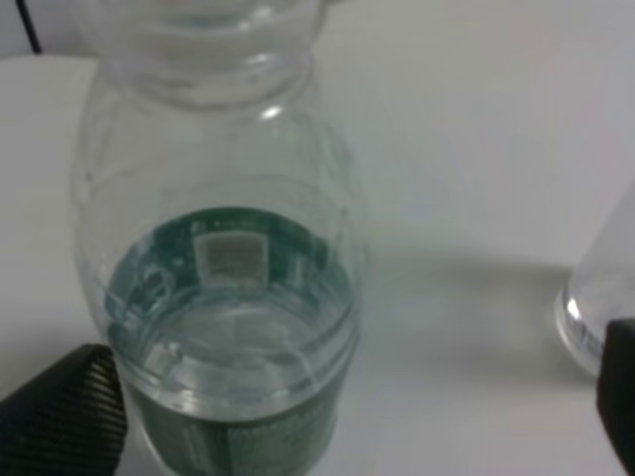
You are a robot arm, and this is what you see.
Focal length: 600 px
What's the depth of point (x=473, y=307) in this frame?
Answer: ~213 mm.
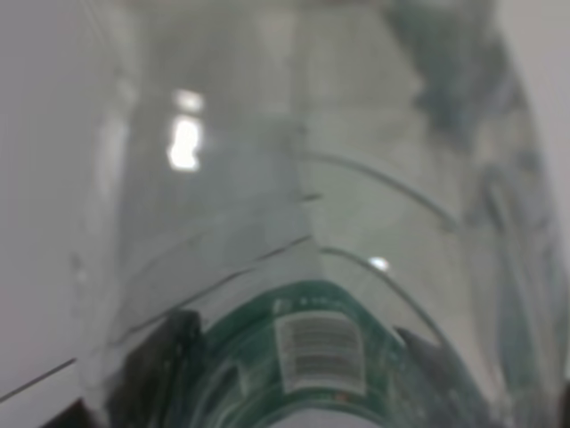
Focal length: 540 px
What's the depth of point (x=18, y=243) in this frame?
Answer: ~239 mm.
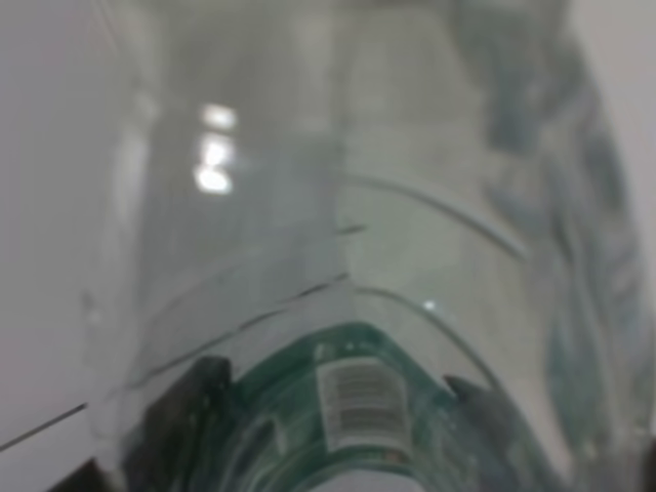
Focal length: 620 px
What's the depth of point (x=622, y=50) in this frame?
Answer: ~207 mm.
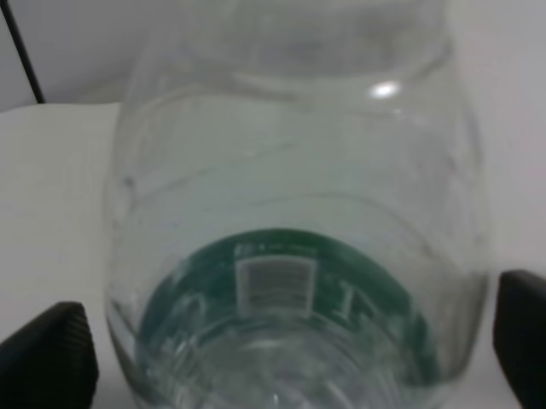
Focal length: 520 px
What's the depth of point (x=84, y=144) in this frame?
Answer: ~234 mm.
